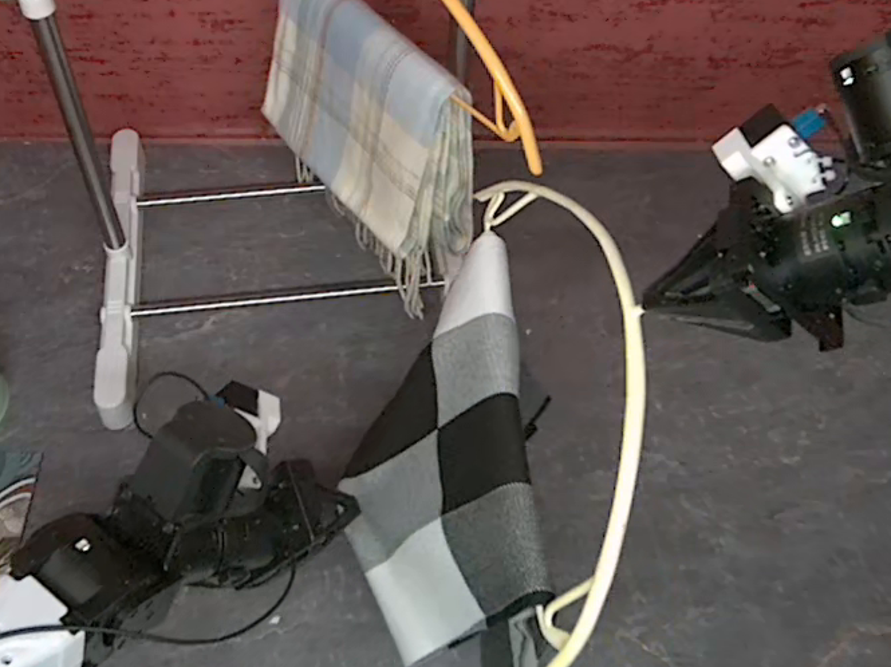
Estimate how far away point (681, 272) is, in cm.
60.3
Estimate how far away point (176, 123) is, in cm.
124.5
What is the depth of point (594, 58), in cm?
117.4
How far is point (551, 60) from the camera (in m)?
1.178
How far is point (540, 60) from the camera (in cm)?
117.5
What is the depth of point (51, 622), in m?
0.543
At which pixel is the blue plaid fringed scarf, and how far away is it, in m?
(358, 109), 0.920 m
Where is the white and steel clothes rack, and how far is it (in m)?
(109, 178), 1.153 m
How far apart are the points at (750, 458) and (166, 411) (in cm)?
59.2
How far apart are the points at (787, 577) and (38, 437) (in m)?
0.732
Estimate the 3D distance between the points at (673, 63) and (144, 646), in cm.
86.2
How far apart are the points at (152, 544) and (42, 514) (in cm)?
35.7
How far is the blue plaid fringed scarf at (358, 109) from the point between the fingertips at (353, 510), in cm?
36.8
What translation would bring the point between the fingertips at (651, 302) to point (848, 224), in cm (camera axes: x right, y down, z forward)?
7.1, -4.9, -11.5
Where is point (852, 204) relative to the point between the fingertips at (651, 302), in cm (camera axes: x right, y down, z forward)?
7.6, -5.9, -11.1
